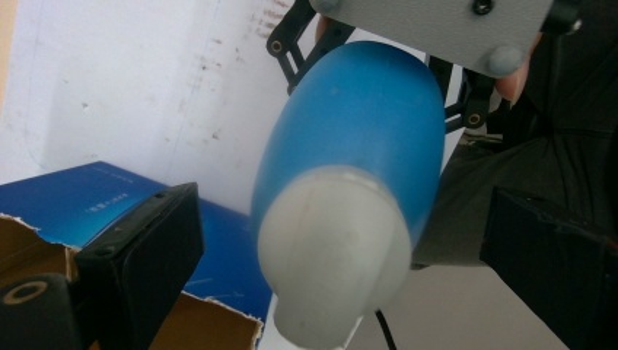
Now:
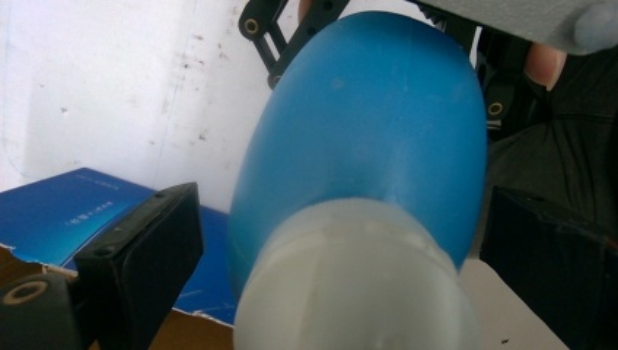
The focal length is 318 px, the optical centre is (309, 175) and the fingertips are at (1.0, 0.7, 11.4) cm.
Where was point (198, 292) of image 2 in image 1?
[209, 280]
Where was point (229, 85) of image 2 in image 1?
[244, 87]
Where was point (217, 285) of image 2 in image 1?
[227, 274]
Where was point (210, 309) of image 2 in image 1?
[221, 296]
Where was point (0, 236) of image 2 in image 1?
[26, 219]
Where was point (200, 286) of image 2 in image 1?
[210, 275]
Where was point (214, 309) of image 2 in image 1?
[225, 296]
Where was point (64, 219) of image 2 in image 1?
[83, 207]
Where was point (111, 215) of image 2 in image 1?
[126, 206]
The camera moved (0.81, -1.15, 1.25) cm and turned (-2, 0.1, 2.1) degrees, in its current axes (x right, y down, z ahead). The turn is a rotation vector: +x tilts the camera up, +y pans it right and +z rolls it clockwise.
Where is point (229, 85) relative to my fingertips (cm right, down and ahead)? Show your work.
Match in image 1: (244, 87)
Lens distortion: small
With the camera's turn undone = (244, 87) rotated by (2, -0.1, -2.1) degrees = (239, 77)
Parallax in x = 239 − 229 = 10 px
Pixels from centre = 239 − 309 = -70 px
Depth = (focal length × move right − pixels from centre × move ahead) / parallax = (318 × 0.81 − (-70) × 1.25) / 10 = (257.58 − (-87.5)) / 10 = 345.08 / 10 = 34.5 cm
Right of the camera = (x − centre x) × depth / focal length = (229 − 309) × 34.5 / 318 = -8.7 cm
Down from the camera = (y − centre y) × depth / focal length = (85 − 175) × 34.5 / 318 = -9.8 cm
Offset = (right, down, depth) − fingertips = (-8.7, -9.8, 34.5) − (1.0, 0.7, 11.4) = (-9.7, -10.5, 23.1) cm
Between the fingers? no
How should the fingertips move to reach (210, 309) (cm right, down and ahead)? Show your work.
Match in image 1: (221, 296)
Lens distortion: small
With the camera's turn undone = (221, 296) rotated by (2, -0.1, -2.1) degrees = (226, 287)
Parallax in y = 287 − 309 = -22 px
Pixels from centre = 287 − 175 = 112 px
Depth = (focal length × move down − pixels from centre × move ahead) / parallax = (318 × (-1.15) − 112 × 1.25) / (-22) = (-365.7 − 140) / (-22) = -505.7 / (-22) = 23.0 cm
Right of the camera = (x − centre x) × depth / focal length = (210 − 309) × 23.0 / 318 = -7.2 cm
Down from the camera = (y − centre y) × depth / focal length = (309 − 175) × 23.0 / 318 = 9.7 cm
Offset = (right, down, depth) − fingertips = (-7.2, 9.7, 23.0) − (1.0, 0.7, 11.4) = (-8.2, 9.0, 11.6) cm
Between the fingers? no
